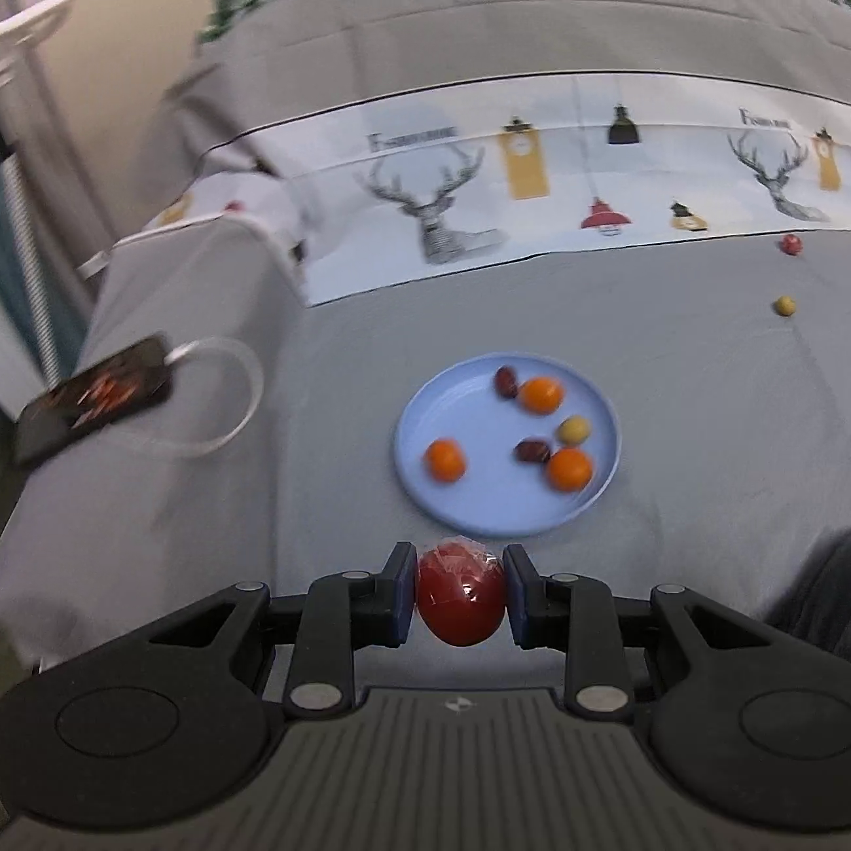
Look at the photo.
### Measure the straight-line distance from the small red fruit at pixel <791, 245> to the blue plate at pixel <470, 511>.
I get 617 millimetres.

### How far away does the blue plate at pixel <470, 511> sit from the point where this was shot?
Close to 401 millimetres.

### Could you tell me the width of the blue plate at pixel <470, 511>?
198 millimetres or so.

